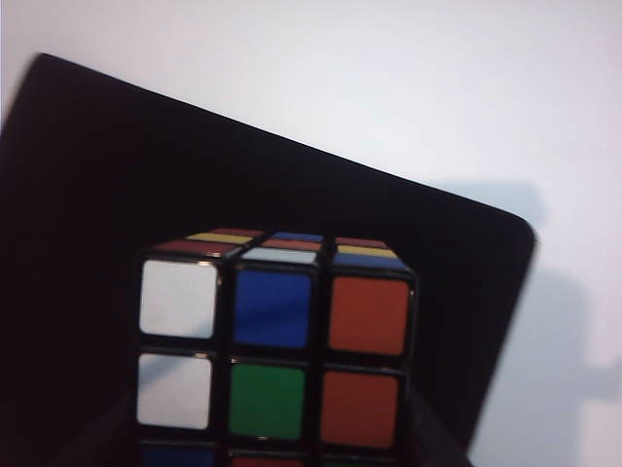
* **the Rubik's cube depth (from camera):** 0.091m
